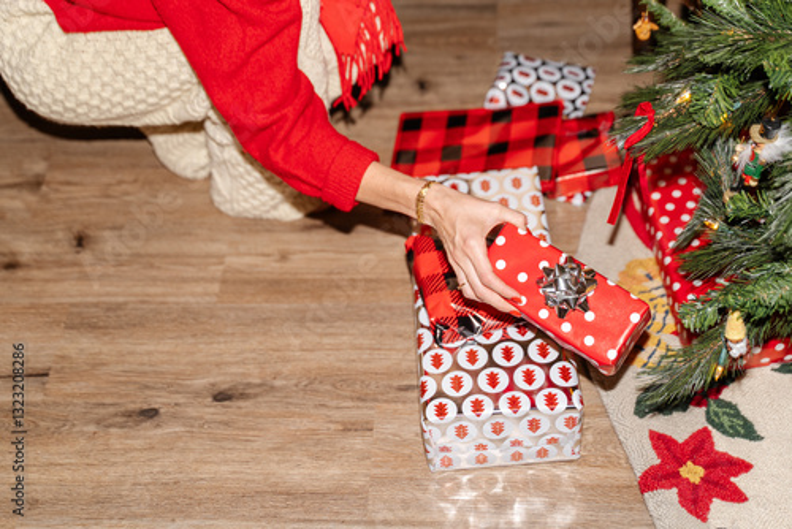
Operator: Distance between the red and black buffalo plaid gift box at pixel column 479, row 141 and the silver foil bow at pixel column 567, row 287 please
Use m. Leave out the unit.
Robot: 0.48
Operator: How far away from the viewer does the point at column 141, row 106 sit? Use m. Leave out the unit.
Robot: 1.82
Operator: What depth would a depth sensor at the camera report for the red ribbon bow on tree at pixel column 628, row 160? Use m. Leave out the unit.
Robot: 1.64
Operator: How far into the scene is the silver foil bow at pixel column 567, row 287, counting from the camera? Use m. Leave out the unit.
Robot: 1.57
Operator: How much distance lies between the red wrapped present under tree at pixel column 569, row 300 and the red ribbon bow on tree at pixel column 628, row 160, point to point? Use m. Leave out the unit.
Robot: 0.22
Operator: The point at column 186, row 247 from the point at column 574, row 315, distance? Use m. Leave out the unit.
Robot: 0.75
